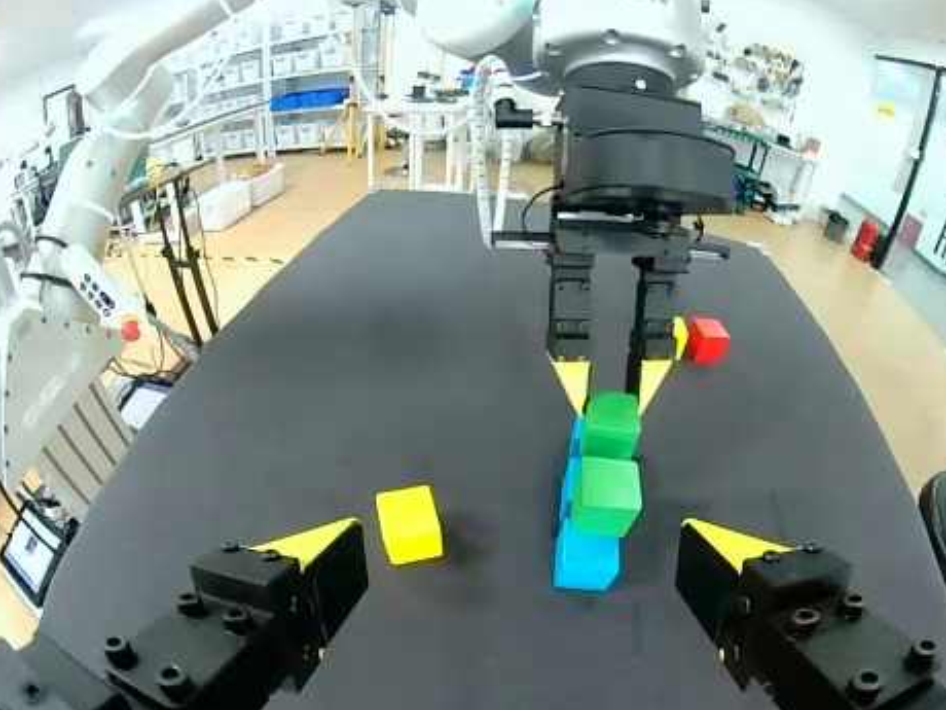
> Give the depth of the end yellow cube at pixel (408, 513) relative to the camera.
21 centimetres
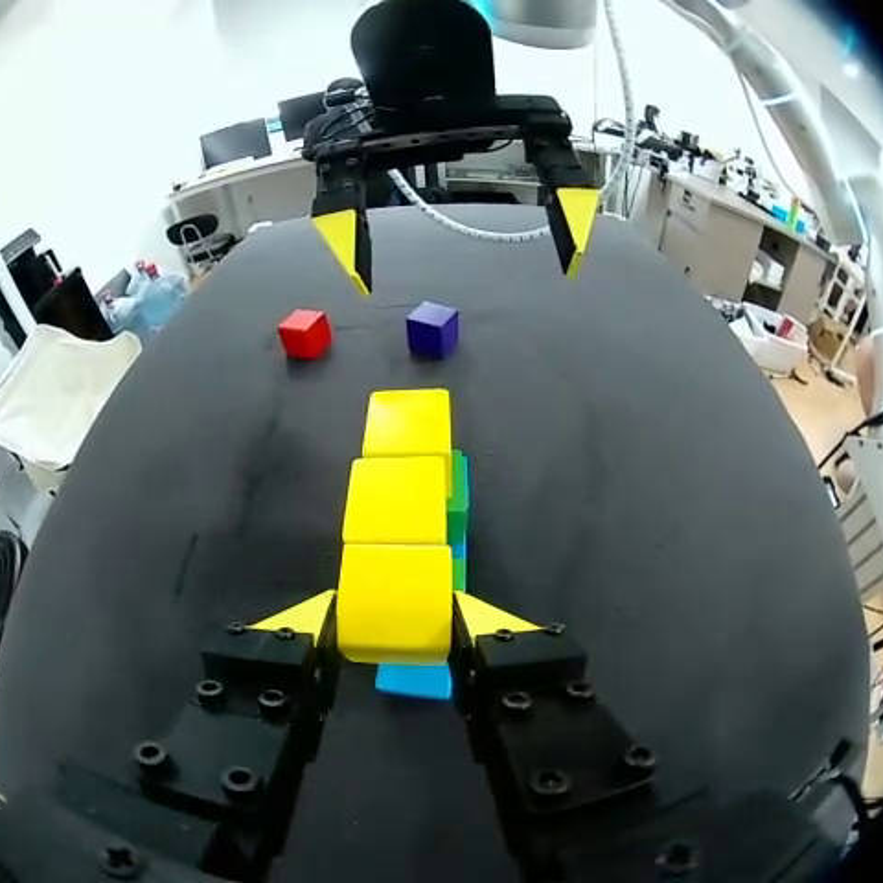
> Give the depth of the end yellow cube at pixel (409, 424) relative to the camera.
14 centimetres
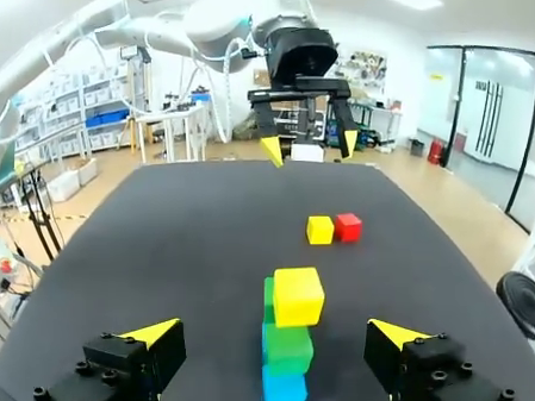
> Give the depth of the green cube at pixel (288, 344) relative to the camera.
16 centimetres
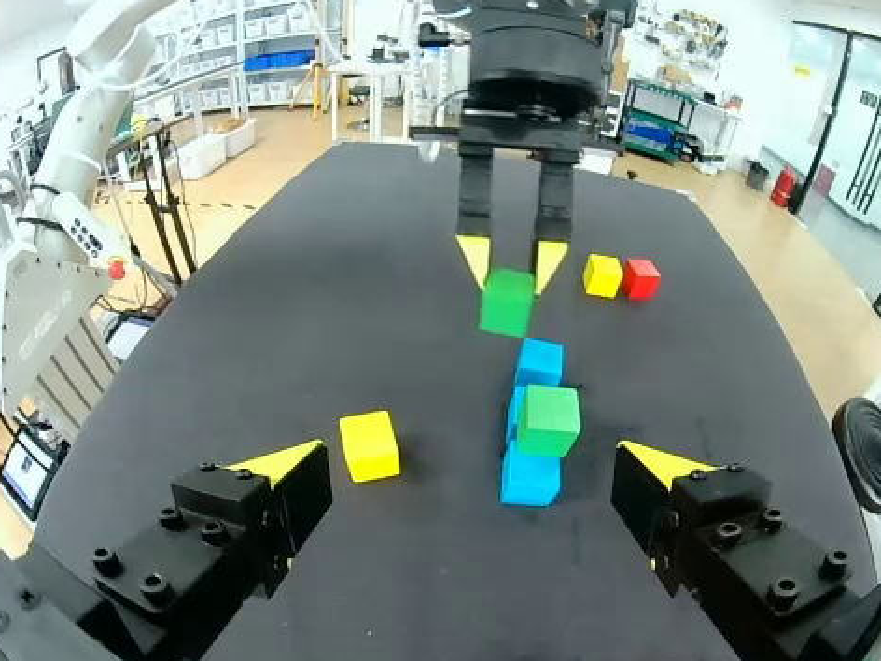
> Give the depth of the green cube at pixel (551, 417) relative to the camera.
20 centimetres
